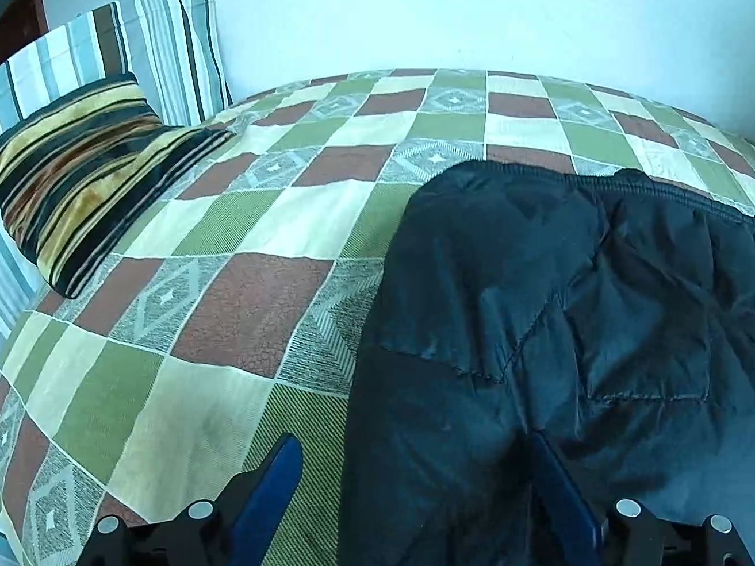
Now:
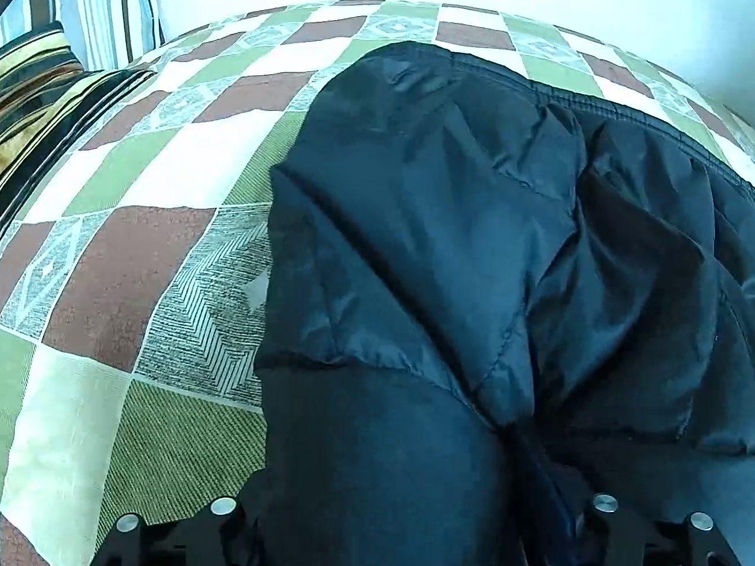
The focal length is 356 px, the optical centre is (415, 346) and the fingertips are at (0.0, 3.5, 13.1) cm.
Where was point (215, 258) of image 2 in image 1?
[342, 297]
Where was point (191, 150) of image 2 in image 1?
[297, 210]
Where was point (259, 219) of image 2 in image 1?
[374, 270]
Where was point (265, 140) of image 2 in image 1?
[365, 207]
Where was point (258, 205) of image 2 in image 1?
[371, 259]
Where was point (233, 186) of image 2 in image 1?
[345, 243]
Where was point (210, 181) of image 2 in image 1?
[321, 237]
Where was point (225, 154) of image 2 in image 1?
[330, 216]
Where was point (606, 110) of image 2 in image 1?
[623, 185]
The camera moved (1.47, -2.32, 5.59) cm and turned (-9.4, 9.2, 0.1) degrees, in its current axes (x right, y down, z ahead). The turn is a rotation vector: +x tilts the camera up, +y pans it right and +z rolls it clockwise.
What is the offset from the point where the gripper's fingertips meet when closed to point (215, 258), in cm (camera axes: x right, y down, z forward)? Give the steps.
Same point in image 1: (342, 297)
Lens distortion: too large to triangulate
Depth by eye ≈ 14.7 cm
Right of the camera ≈ -9.6 cm
Down from the camera ≈ -4.2 cm
Offset = (right, down, depth) - fingertips = (-9.6, -4.2, 14.7) - (0.0, 3.5, 13.1) = (-9.6, -7.7, 1.6) cm
Would the fingertips close on that exact spot? no
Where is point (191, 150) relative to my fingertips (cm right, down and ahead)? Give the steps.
Same point in image 1: (297, 210)
Lens distortion: too large to triangulate
Depth by eye ≈ 19.2 cm
Right of the camera ≈ -16.4 cm
Down from the camera ≈ -14.4 cm
Offset = (right, down, depth) - fingertips = (-16.4, -14.4, 19.2) - (0.0, 3.5, 13.1) = (-16.4, -17.9, 6.1) cm
Would the fingertips close on that exact spot? no
